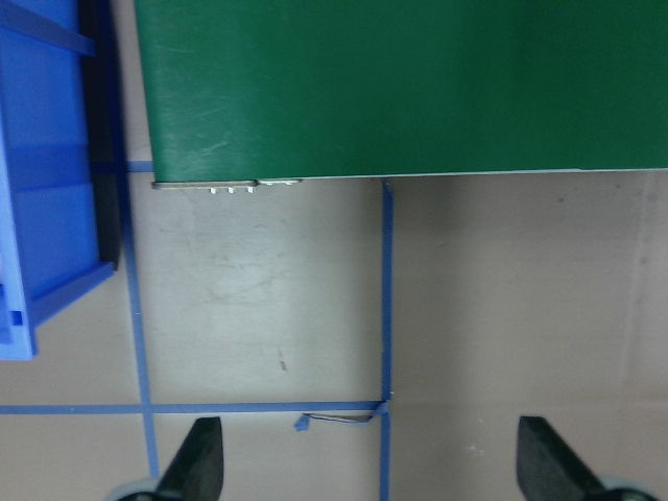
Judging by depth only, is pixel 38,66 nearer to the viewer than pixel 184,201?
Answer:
Yes.
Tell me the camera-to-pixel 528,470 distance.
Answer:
Pixel 528,470 is at a depth of 13.7cm.
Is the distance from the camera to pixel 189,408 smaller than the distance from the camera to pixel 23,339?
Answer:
No.
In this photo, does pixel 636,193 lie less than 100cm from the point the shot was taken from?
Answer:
Yes.
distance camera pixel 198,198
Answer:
From where the picture was taken, pixel 198,198 is about 43.9cm away.
